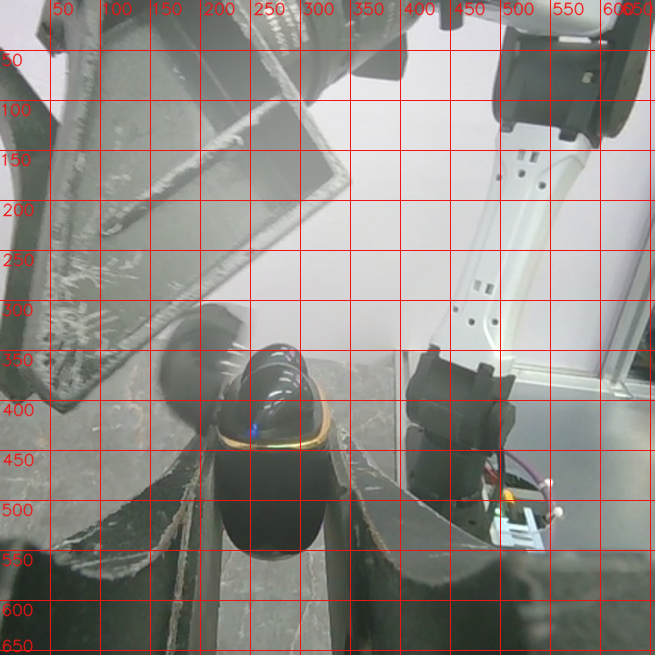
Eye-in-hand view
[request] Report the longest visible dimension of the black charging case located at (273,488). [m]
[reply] 0.045
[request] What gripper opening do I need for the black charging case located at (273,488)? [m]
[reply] 0.022
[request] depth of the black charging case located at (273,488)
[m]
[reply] 0.115
